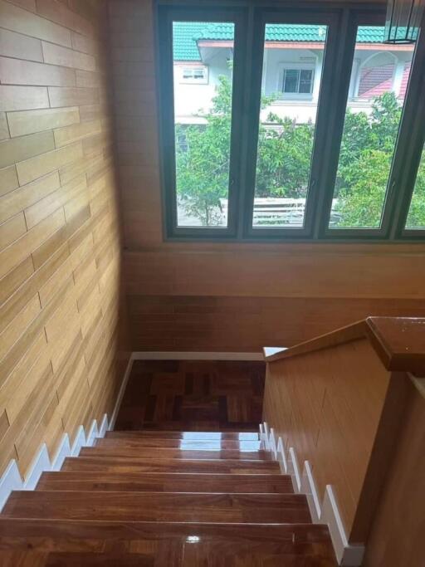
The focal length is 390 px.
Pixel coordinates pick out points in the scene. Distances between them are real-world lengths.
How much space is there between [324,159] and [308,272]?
0.90m

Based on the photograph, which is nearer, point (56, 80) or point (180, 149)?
point (56, 80)

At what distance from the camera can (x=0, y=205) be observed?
132 centimetres

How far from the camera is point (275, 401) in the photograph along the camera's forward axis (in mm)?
2344

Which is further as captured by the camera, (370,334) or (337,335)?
(337,335)

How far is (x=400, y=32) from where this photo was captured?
164cm

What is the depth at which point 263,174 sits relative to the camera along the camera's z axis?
3156 millimetres

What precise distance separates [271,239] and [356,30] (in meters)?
1.57

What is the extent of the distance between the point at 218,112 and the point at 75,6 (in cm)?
120

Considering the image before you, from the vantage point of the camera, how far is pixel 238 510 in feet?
4.61

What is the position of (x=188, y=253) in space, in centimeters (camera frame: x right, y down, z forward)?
(-20, -25, 328)

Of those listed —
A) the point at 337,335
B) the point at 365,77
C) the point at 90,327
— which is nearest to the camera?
the point at 337,335

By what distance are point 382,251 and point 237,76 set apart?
180 cm

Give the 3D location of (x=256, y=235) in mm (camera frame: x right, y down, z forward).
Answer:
(372, -403, 3307)

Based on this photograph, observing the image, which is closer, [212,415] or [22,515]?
[22,515]

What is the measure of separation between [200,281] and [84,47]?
184 cm

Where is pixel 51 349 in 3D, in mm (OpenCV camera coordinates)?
(-722, 297, 1766)

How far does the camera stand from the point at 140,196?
3.16 m

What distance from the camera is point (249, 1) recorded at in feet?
8.71

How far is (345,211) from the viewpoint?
10.6ft

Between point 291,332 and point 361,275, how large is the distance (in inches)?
31.1

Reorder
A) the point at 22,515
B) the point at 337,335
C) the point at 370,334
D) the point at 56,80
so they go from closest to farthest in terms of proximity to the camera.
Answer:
1. the point at 370,334
2. the point at 337,335
3. the point at 22,515
4. the point at 56,80

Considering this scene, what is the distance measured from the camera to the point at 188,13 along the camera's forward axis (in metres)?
2.71
